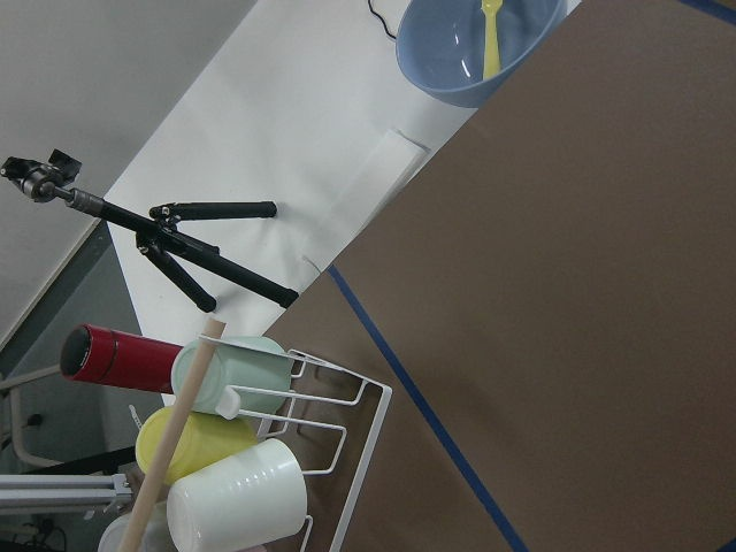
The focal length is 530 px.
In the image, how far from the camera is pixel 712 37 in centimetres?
42.5

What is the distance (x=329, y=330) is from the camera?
55.6 cm

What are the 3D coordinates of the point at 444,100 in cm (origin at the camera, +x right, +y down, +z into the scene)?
(8.4, -19.7, 59.1)

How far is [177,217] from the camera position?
663 mm

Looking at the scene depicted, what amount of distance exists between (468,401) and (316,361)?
0.461 ft

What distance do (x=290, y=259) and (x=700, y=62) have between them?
52.8cm

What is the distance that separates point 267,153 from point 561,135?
0.523 metres

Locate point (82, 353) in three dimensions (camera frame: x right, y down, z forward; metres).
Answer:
(-0.311, 0.081, 0.581)

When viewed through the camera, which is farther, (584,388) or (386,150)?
(386,150)

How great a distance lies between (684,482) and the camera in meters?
0.353

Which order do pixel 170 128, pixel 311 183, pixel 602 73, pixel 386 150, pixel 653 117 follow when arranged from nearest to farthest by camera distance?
1. pixel 653 117
2. pixel 602 73
3. pixel 386 150
4. pixel 311 183
5. pixel 170 128

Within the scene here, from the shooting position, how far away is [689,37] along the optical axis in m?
0.436

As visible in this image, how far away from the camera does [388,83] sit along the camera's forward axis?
76.1 centimetres

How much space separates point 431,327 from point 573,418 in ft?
0.474

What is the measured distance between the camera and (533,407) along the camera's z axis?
422mm

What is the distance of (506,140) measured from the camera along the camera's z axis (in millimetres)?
504

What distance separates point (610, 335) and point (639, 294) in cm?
3.7

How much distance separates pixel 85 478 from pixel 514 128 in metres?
0.601

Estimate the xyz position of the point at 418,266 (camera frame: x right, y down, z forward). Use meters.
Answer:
(0.048, -0.012, 0.519)

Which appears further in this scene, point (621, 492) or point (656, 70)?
point (656, 70)

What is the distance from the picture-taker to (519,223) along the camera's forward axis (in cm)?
47.3

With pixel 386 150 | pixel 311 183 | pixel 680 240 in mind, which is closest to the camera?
pixel 680 240

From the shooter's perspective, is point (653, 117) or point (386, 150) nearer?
point (653, 117)
